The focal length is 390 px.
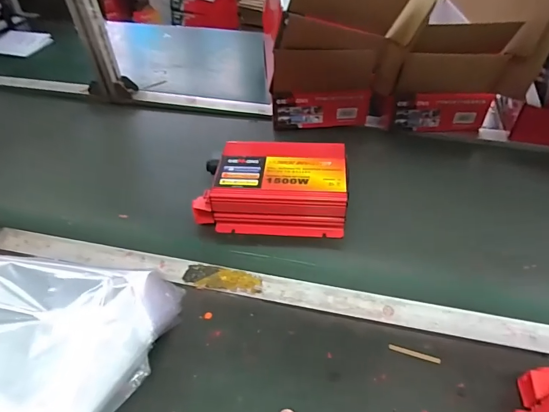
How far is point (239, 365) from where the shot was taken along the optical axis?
0.460 m

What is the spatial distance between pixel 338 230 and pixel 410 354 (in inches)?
8.17

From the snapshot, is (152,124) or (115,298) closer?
(115,298)

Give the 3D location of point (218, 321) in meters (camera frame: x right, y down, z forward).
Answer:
(-0.072, 0.150, 0.500)

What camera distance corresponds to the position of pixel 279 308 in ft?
1.671

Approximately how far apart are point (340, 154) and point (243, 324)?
31.3 cm

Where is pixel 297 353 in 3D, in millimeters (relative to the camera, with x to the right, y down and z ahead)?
(28, 179, 466)

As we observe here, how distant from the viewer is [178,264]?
0.573 metres

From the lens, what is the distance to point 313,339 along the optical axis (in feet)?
1.564

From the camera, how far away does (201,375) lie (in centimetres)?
45.1

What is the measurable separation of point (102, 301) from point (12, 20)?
1239mm

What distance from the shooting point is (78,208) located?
88.0 cm

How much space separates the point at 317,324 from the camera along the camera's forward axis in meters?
0.490

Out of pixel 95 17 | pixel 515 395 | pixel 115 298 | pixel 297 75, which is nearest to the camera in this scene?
pixel 515 395

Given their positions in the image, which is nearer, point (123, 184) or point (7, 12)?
point (123, 184)

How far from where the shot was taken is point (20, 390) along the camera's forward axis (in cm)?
43.2

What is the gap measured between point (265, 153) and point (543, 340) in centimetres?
47.0

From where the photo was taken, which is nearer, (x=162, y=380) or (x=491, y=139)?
(x=162, y=380)

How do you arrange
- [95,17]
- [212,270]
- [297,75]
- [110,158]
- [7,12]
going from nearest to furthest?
[212,270]
[297,75]
[95,17]
[110,158]
[7,12]

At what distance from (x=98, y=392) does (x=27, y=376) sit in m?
0.100

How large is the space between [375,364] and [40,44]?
1.250 meters

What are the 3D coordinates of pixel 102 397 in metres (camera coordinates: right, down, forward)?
(-0.178, 0.200, 0.404)

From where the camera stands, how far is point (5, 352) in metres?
0.463
